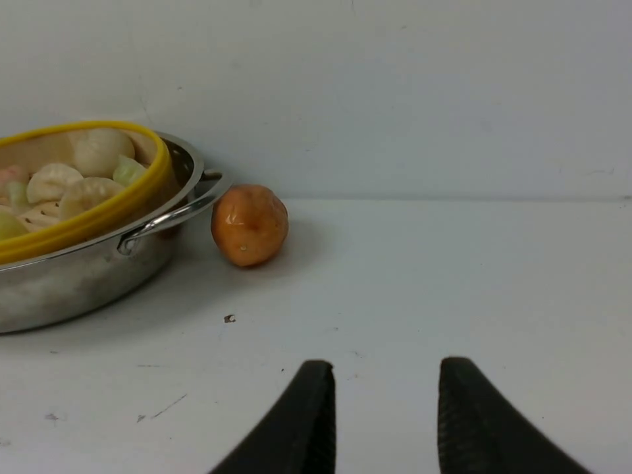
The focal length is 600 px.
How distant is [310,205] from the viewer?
61.4 cm

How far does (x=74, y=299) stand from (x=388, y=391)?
0.23m

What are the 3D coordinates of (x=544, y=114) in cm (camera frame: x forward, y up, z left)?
(53.8, 11.3, -21.0)

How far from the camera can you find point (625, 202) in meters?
0.56

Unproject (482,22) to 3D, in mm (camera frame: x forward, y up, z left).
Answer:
(507, 185, -143)

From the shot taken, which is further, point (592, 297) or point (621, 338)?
point (592, 297)

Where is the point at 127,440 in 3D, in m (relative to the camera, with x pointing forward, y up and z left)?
(0.346, -0.115, 0.106)

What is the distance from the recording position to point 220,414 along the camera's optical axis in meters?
0.36

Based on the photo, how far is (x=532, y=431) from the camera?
8.5cm

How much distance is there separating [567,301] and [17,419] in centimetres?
36.9

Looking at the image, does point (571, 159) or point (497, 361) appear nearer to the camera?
point (497, 361)

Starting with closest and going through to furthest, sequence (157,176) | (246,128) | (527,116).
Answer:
(157,176) < (527,116) < (246,128)

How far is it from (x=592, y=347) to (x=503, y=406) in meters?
0.32

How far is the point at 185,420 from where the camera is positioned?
35.5cm

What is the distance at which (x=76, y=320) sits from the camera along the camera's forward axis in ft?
1.51

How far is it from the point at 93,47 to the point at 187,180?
0.608 ft

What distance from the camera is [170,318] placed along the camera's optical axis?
1.478 ft

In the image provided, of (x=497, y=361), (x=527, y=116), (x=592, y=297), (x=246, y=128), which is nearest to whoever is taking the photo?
(x=497, y=361)

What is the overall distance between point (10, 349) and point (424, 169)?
38.5 cm

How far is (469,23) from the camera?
510mm

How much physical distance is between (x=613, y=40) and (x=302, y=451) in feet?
1.71

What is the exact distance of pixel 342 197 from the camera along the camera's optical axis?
62.6 cm

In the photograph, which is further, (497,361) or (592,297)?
(592,297)
